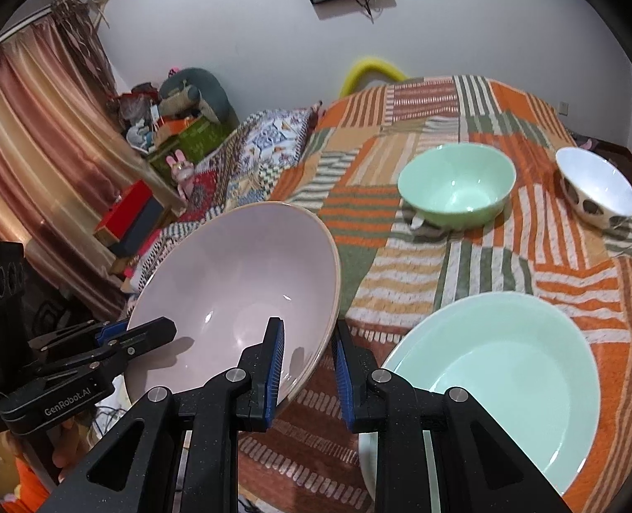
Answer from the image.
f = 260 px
* **the surface at (331, 49) distance from lens:** 106.9 centimetres
* **sensor-to-surface at (172, 131) distance:** 114.3 centimetres
* **viewer distance to the surface at (187, 92):** 120.0 centimetres
* **direct distance the surface at (331, 49)–the surface at (451, 271):** 143.0 centimetres
* **distance from camera to the surface at (136, 160):** 128.1 centimetres
* **the surface at (451, 271) range from camera:** 21.4 centimetres
* **farthest of the surface at (305, 286) and the surface at (362, 188):** The surface at (362, 188)
